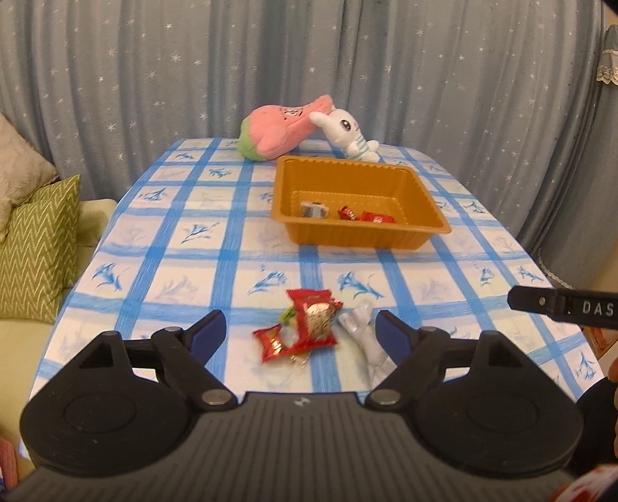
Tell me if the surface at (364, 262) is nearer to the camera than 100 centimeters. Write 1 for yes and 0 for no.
1
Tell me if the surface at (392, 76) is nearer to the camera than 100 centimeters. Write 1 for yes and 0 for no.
1
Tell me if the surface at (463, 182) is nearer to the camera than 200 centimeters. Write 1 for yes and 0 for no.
1
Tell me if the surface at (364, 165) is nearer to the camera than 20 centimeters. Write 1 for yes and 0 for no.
0
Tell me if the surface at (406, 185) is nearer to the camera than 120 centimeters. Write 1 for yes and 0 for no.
1
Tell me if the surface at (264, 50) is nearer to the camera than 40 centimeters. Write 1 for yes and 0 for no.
0
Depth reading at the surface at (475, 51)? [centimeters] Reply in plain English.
Looks like 67.9 centimeters.
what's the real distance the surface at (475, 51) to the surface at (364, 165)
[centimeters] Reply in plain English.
approx 70.2 centimeters
